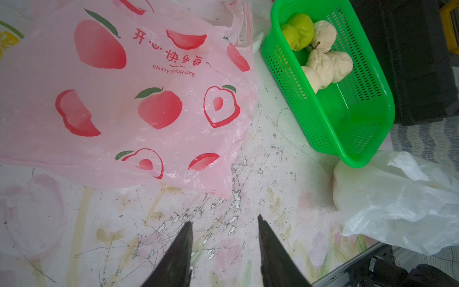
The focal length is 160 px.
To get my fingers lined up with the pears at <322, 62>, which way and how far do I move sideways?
9 in right

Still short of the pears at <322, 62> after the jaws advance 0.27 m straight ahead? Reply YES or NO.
YES

